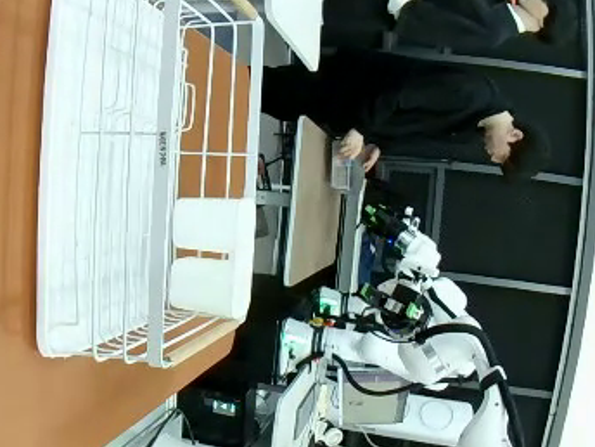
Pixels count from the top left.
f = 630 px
I'm trying to figure out if the spot at pixel [447, 161] or the spot at pixel [130, 38] is closer to the camera. Which?

The spot at pixel [130, 38].

Distance of the spot at pixel [277, 349] relative to the spot at pixel [447, 161]? Roughly is fine. Don't use digits.

One hundred twenty-five inches.

checking depth order, the spot at pixel [277, 349] or the spot at pixel [115, 61] nearer the camera?

The spot at pixel [115, 61].

The spot at pixel [23, 160] — depth? Roughly is fine. Don't use digits.

Twenty-two inches.

